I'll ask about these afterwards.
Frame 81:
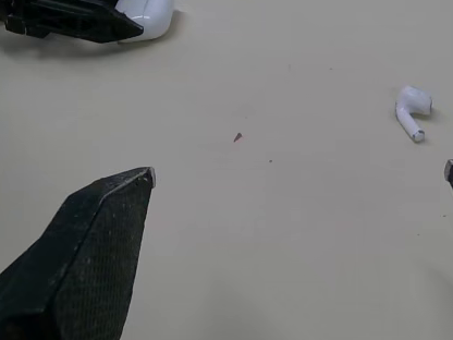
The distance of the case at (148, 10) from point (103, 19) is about 3.2 cm.
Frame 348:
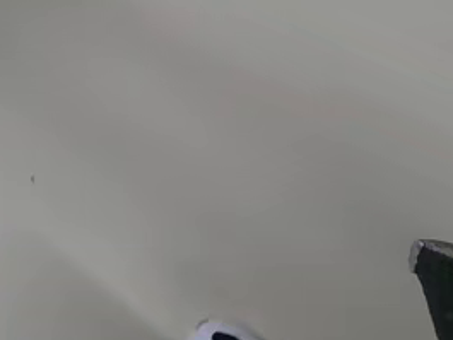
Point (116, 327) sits 14.0 cm from the camera.
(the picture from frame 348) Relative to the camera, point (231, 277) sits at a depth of 14.4 cm.
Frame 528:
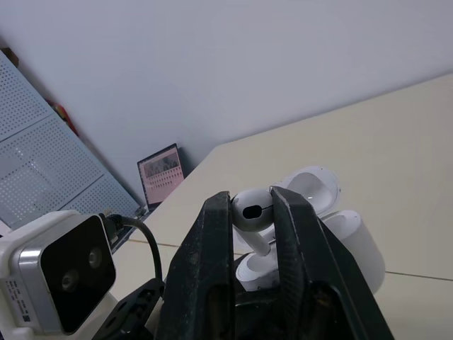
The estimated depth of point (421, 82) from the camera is 49.7 cm.
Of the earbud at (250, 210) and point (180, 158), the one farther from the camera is point (180, 158).
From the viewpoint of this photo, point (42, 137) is 119.8 cm away.
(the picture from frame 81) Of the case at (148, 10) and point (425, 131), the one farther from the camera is the case at (148, 10).
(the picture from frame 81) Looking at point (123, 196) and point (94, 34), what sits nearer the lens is point (123, 196).
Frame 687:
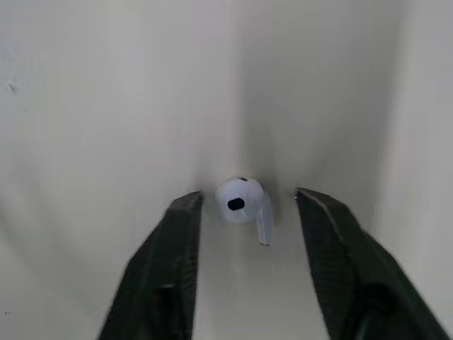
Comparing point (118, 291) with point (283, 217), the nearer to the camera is point (118, 291).
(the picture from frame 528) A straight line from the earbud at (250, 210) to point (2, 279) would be 10.6 cm long.
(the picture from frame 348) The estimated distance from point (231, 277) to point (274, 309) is 1.1 cm.
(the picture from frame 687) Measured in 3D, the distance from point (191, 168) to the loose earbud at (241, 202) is 2.3 cm.
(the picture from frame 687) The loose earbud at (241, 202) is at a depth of 10.4 cm.
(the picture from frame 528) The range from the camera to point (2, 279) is 11.3 cm.
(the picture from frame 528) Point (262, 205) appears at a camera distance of 9.8 cm.
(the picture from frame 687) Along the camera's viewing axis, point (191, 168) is 10.4 cm out.
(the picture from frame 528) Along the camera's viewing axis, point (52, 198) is 121.3 cm out.
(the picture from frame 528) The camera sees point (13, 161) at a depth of 113.7 cm.
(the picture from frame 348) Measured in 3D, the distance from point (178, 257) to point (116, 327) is 2.0 cm.
